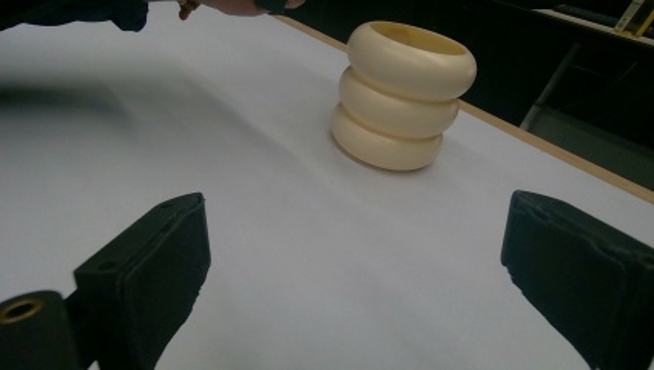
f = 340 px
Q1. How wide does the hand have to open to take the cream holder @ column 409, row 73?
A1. 9.6 cm

